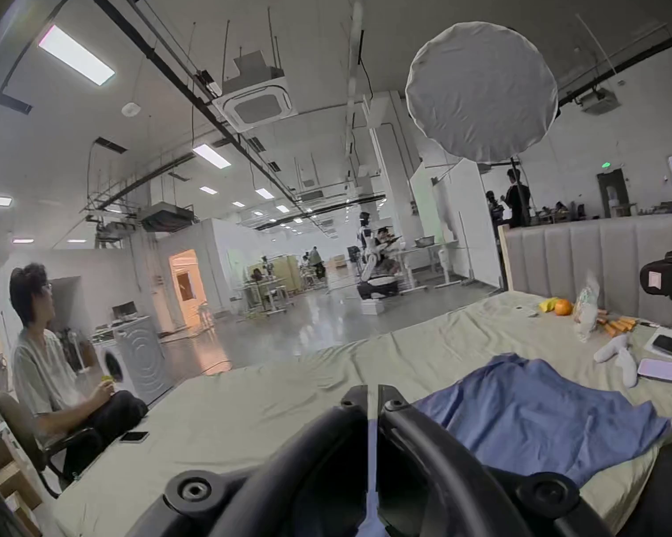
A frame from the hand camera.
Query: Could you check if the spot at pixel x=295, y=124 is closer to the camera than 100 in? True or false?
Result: False
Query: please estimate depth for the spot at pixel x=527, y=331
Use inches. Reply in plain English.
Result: The camera sees the spot at pixel x=527, y=331 at a depth of 28.8 in.
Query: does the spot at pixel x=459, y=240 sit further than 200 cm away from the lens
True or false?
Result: True
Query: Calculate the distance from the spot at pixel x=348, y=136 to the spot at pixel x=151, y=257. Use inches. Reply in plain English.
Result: A straight line from the spot at pixel x=348, y=136 to the spot at pixel x=151, y=257 would be 276.6 in long.
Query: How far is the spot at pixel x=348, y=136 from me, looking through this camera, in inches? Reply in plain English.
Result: From the lens, the spot at pixel x=348, y=136 is about 274.3 in away.
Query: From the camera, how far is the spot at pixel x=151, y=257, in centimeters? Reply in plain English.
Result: The camera sees the spot at pixel x=151, y=257 at a depth of 653.1 cm.
